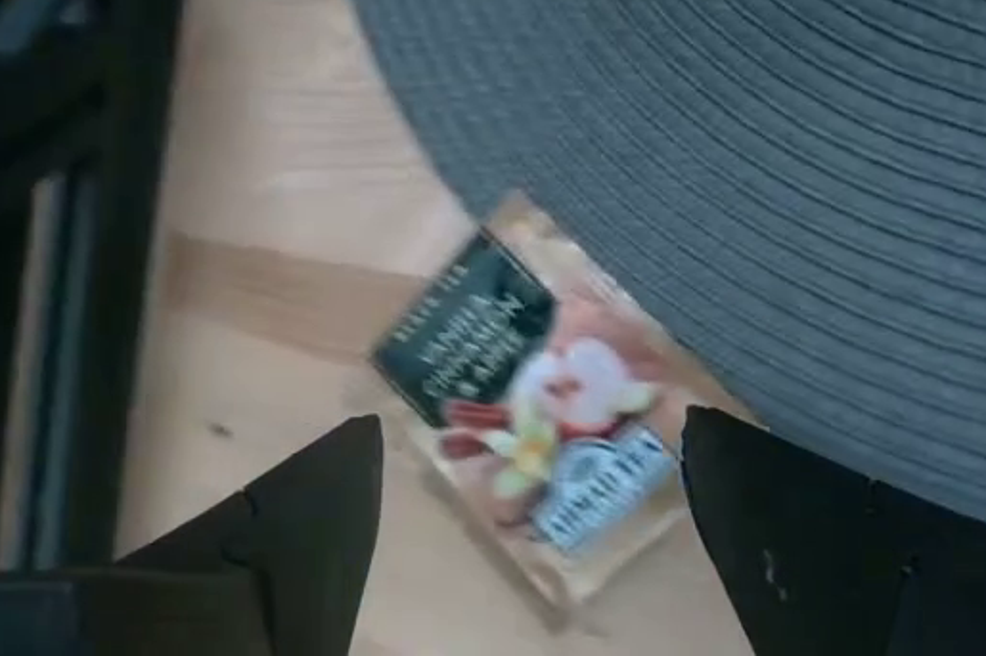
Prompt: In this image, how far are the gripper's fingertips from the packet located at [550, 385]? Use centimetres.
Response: 4.0 centimetres

